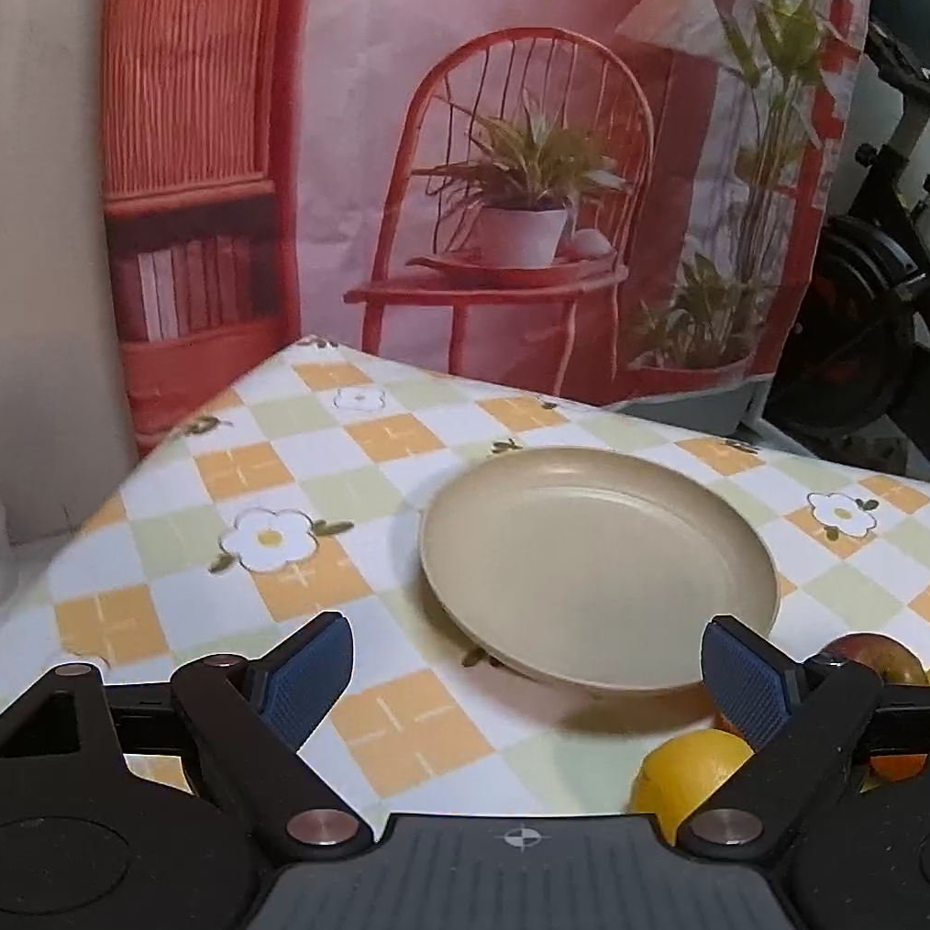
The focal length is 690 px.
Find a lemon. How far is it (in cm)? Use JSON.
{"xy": [677, 776], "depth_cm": 22.7}
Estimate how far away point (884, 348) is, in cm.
128.9
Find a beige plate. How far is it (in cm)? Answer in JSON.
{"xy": [585, 565], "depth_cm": 38.5}
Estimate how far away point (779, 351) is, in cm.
140.1
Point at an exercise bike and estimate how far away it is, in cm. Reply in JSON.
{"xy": [856, 362], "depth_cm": 135.4}
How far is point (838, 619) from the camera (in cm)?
37.6
